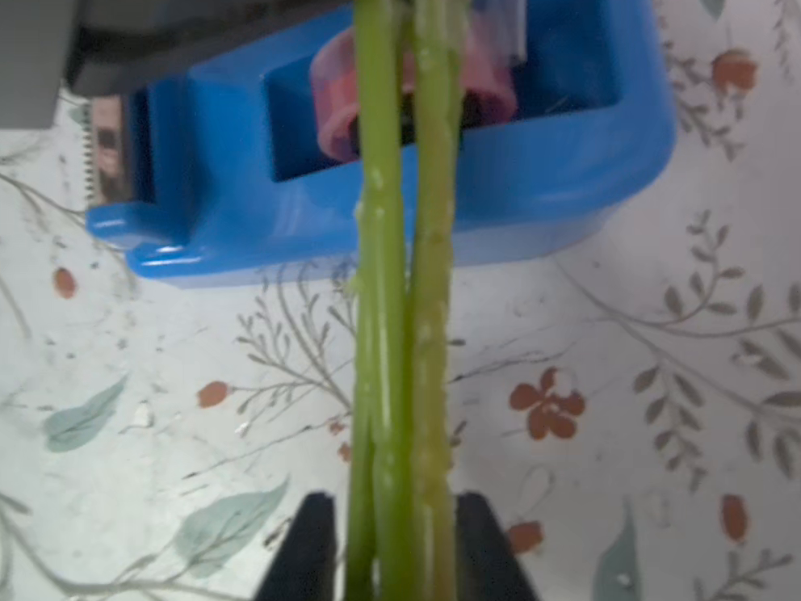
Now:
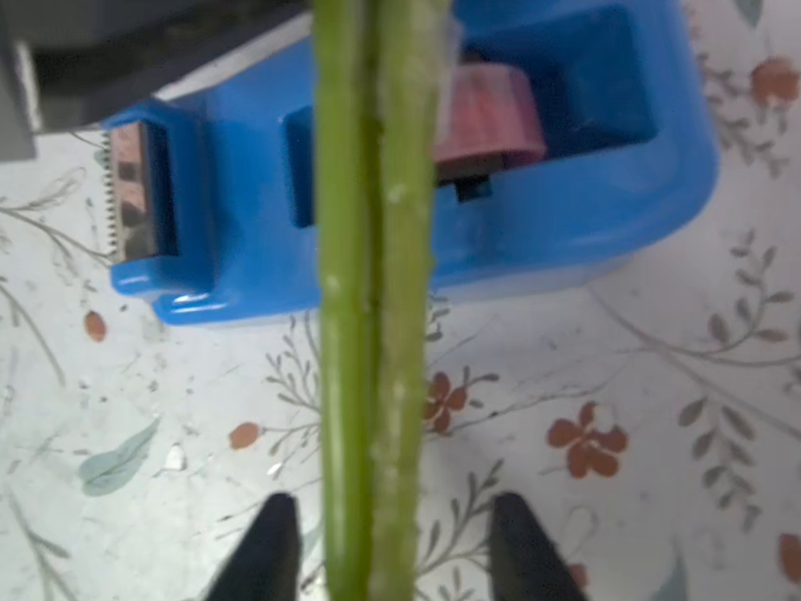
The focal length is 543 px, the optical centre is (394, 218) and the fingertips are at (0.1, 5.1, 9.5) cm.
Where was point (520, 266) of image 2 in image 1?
[489, 221]
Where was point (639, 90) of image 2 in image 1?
[607, 58]
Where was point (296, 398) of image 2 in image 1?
[266, 358]
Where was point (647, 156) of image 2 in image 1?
[611, 121]
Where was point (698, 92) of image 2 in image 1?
[662, 72]
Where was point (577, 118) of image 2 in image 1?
[549, 84]
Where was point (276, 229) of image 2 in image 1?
[254, 183]
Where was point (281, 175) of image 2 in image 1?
[261, 131]
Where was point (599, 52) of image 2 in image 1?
[572, 23]
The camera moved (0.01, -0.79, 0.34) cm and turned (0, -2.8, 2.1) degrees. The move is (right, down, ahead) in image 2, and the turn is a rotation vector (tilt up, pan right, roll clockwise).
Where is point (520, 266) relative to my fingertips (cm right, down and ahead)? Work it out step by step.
Match in image 1: (489, 221)
Lens distortion: small
With the camera's turn undone = (489, 221) rotated by (0, 2.8, -2.1) degrees = (517, 217)
Parallax in y = 217 - 266 = -49 px
Pixels from centre = 217 - 218 = -1 px
Depth = (focal length * move down - pixels from centre * move ahead) / parallax = (543 * (-0.79) - (-1) * 0.34) / (-49) = (-428.97 - (-0.34)) / (-49) = -428.63 / (-49) = 8.7 cm
Right of the camera = (x - centre x) * depth / focal length = (520 - 394) * 8.7 / 543 = 2.0 cm
Down from the camera = (y - centre y) * depth / focal length = (266 - 218) * 8.7 / 543 = 0.8 cm
From the fingertips = (right, down, depth) - fingertips = (2.0, 0.8, 8.7) - (0.1, 5.1, 9.5) = (1.9, -4.3, -0.8) cm
If I closed now, would that point be between the fingertips? no
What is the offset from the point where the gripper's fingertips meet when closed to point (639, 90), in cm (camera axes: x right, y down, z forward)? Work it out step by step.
Match in image 1: (607, 58)
Lens distortion: small, but non-square pixels can throw off triangulation
Estimated depth ~ 9.1 cm
Right of the camera ~ 4.1 cm
Down from the camera ~ -2.0 cm
From the fingertips = (right, down, depth) - fingertips = (4.1, -2.0, 9.1) - (0.1, 5.1, 9.5) = (4.0, -7.1, -0.4) cm
If I closed now, would that point be between the fingertips? no
